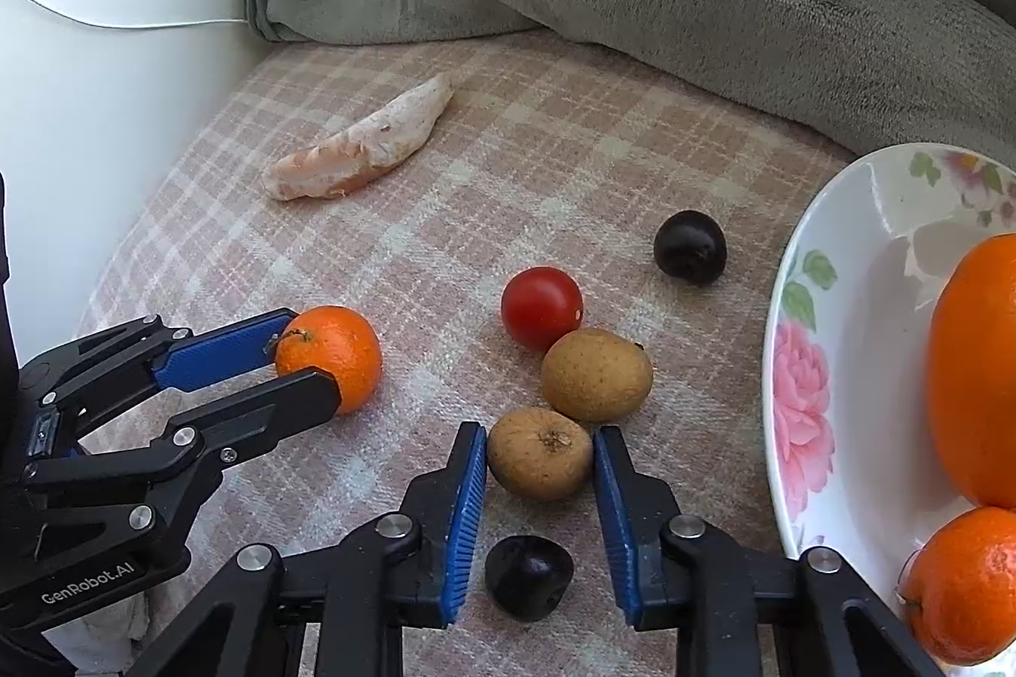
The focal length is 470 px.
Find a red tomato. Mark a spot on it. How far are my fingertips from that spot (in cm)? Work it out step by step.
Where the fingertips would meet: pixel (536, 448), depth ≈ 12.9 cm
Red tomato: pixel (541, 302), depth ≈ 13.3 cm
Ahead = object depth − fingertip depth = 13.3 − 12.9 = 0.4 cm
Right of the fingertips ≈ 0.1 cm
Down from the fingertips ≈ -4.1 cm
Total distance = √(ahead² + right² + down²) = √(0.4² + 0.1² + (-4.1)²) = 4.1 cm
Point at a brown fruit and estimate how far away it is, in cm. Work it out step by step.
Position in the image: (541, 455)
Edges: (539, 408), (539, 499)
Size in pixels = 499 − 408 = 91 px
Real size ≈ 2.4 cm
Depth = focal length × real size / size in pixels = 470 × 2.4 / 91 = 12.4 cm
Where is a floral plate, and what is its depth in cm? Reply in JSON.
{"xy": [872, 254], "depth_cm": 11.3}
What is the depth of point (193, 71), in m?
0.27
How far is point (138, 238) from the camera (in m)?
0.24
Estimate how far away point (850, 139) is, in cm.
14.2
